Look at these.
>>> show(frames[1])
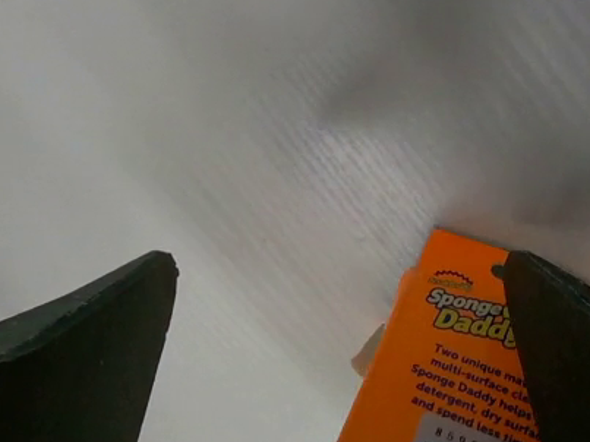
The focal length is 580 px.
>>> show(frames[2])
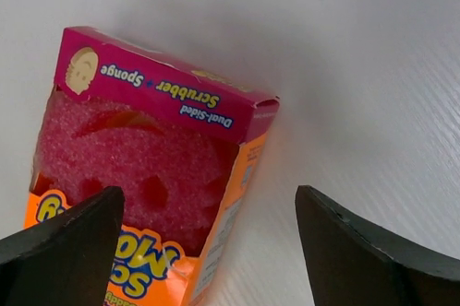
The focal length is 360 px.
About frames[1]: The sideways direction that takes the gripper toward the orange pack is right.
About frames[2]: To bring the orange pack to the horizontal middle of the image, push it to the right.
